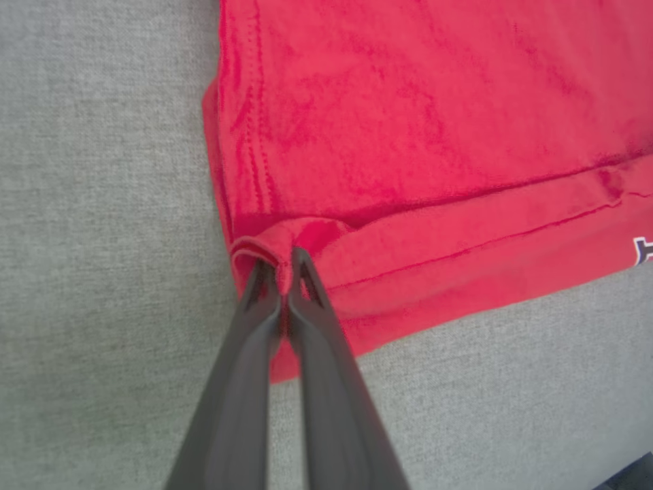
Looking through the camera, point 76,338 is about 10.4 centimetres away.
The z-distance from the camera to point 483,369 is 17.3 centimetres.
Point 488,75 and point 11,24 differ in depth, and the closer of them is point 11,24.
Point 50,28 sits 9.6 centimetres from the camera.
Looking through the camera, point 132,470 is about 11.5 centimetres away.
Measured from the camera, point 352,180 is 13.9 centimetres away.
